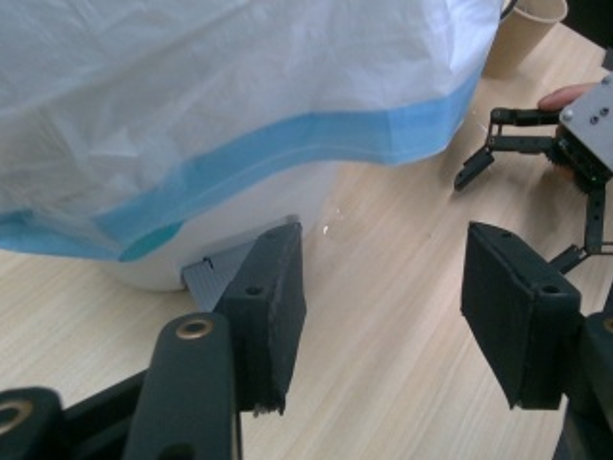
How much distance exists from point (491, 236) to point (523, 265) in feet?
0.05

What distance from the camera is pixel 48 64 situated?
0.291 ft

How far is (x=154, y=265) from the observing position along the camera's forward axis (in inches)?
9.34

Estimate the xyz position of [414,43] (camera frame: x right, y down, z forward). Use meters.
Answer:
(0.030, -0.051, 0.112)

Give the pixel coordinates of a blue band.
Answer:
(244, 156)

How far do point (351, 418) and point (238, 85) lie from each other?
21.8cm

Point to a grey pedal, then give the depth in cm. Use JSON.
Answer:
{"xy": [217, 275], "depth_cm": 25.8}

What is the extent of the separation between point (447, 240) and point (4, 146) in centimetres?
29.0

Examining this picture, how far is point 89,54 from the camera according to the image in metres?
0.09

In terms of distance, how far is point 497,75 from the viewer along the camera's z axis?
0.42 metres

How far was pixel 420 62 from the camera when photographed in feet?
0.38

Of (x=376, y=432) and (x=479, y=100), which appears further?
(x=479, y=100)

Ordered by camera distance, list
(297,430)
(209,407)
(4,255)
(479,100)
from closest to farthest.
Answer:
1. (209,407)
2. (297,430)
3. (4,255)
4. (479,100)

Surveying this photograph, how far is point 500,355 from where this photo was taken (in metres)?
0.08

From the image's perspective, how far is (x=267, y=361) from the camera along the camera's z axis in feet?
0.25

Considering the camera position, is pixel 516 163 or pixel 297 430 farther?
pixel 516 163

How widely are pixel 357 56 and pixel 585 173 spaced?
254 mm

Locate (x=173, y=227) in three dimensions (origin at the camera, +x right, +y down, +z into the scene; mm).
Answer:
(-45, -1, 148)

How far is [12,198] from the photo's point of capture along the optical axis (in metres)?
0.13
